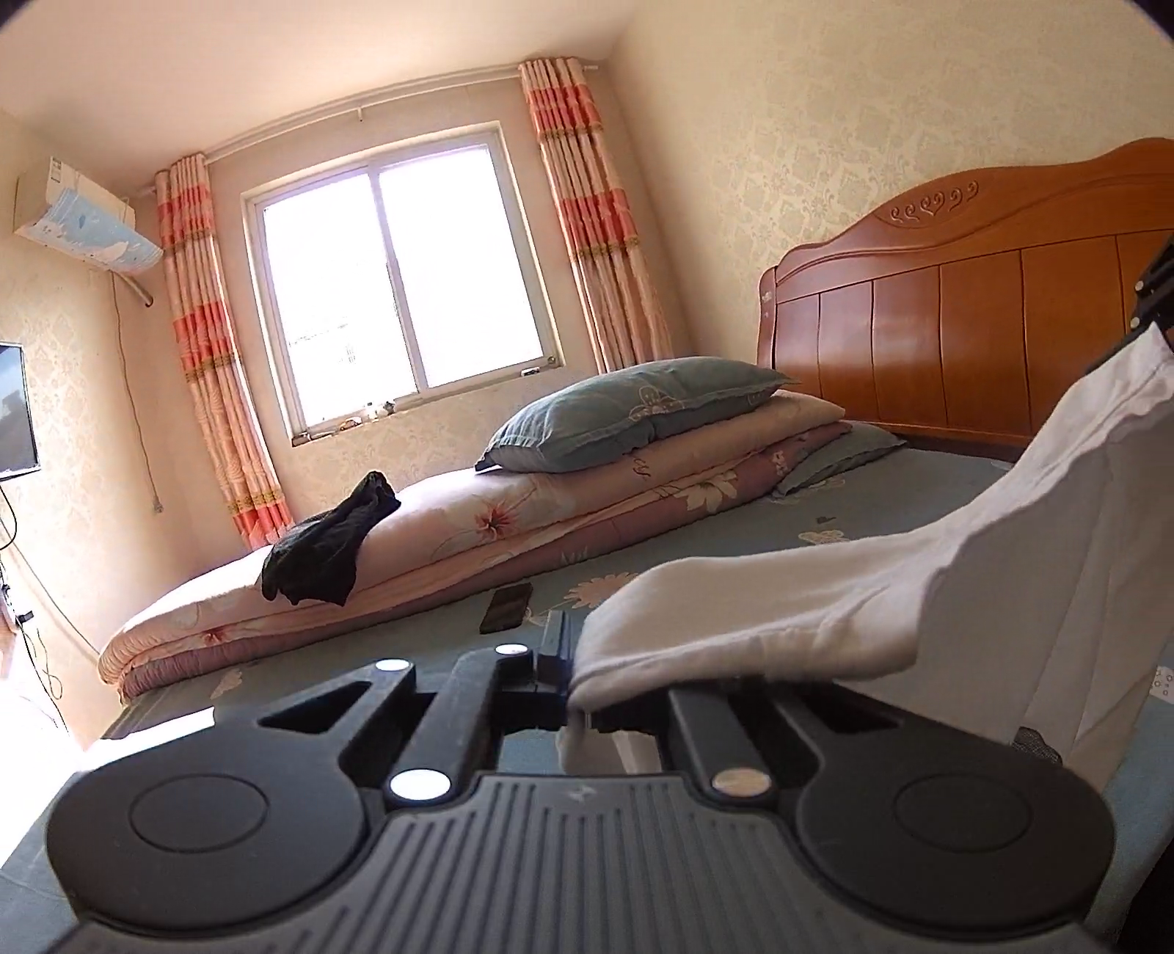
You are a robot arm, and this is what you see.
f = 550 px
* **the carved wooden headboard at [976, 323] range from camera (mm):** 946
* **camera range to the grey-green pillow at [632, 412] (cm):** 112
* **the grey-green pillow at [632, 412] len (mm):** 735
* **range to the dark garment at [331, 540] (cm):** 98
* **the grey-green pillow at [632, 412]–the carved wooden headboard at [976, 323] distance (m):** 0.83
